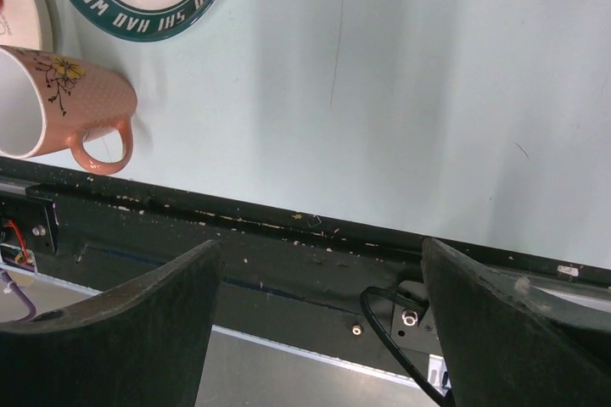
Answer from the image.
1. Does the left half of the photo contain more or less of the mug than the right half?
More
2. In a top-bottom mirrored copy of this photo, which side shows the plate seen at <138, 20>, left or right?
Left
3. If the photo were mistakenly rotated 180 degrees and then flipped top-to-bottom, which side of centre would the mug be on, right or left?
Right
